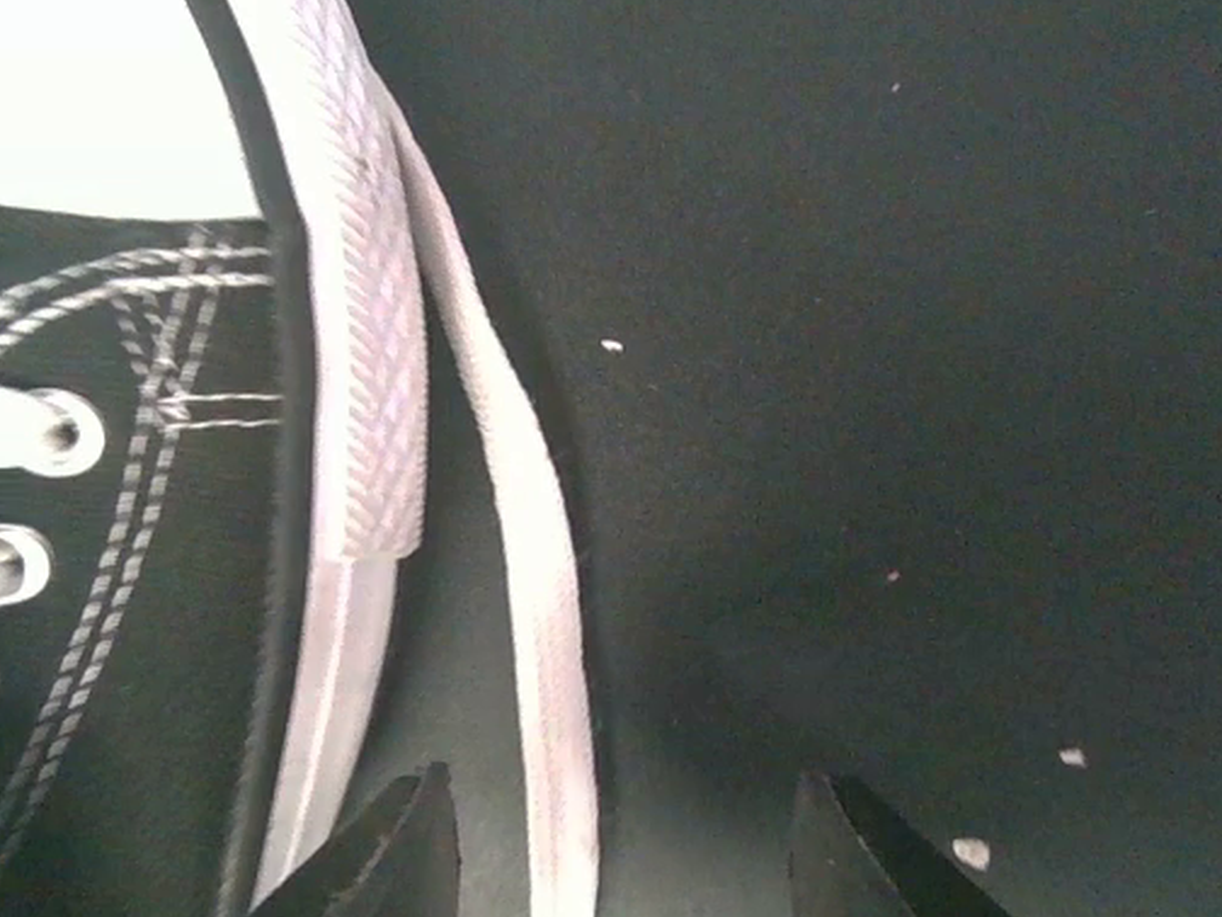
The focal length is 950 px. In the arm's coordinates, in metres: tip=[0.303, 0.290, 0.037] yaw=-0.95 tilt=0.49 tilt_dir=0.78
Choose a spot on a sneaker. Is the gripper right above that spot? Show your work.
Sneaker: at (139, 217)
Going straight down, the gripper lands at: (641, 753)
Gap right in the image ≈ -0.049 m
Gap up in the image ≈ 0.062 m
Image right, in the arm's axes = (cos(yaw), sin(yaw)) = (cos(-0.95), sin(-0.95)) = (0.582, -0.813)
Image up, in the arm's axes = (-sin(yaw), cos(yaw)) = (0.813, 0.582)
Move = gap right × image right + gap up × image up = -0.049 × (0.582, -0.813) + 0.062 × (0.813, 0.582) = (0.022, 0.076) m
Goal = tip + move = (0.303, 0.290) + (0.022, 0.076) = (0.325, 0.366) m
Length of the move = √(0.022² + 0.076²) = 0.079 m
Lined up (within 0.02 m)? 0.079 ≥ 0.02, so no
